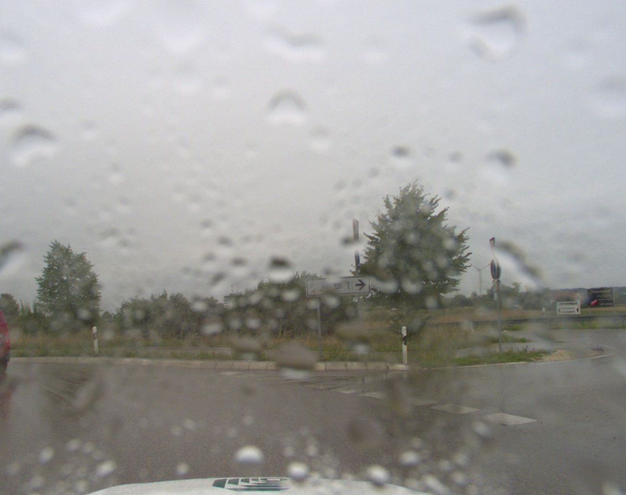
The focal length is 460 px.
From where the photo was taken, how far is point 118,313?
2980 cm

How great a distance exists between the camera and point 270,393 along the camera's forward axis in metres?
8.03

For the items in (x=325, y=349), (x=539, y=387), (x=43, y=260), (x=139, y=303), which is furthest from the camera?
(x=139, y=303)

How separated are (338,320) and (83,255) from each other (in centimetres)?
1629

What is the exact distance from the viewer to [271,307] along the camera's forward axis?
24390 mm

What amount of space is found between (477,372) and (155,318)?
19333mm

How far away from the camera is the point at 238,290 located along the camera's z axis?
2508cm

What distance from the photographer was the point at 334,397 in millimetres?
7591

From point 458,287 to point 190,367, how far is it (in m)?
10.8

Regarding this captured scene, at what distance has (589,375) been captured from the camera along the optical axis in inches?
389

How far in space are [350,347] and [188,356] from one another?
5.90 meters

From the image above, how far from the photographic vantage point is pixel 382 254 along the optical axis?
19.7 m

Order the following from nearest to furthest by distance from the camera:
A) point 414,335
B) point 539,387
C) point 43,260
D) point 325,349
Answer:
1. point 539,387
2. point 325,349
3. point 414,335
4. point 43,260

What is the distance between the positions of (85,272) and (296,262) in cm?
1923

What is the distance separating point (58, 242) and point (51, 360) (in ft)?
41.6

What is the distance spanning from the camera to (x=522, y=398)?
7.36 m

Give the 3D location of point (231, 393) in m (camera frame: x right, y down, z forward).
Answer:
(-1.51, 2.64, 8.08)

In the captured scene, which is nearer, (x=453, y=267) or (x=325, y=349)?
(x=325, y=349)

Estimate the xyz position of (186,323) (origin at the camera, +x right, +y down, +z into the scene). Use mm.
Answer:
(-6912, 4016, 23803)

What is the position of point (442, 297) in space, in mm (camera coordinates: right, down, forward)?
(5436, 2200, 20774)

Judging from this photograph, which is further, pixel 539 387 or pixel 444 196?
pixel 444 196

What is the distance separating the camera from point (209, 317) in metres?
24.8
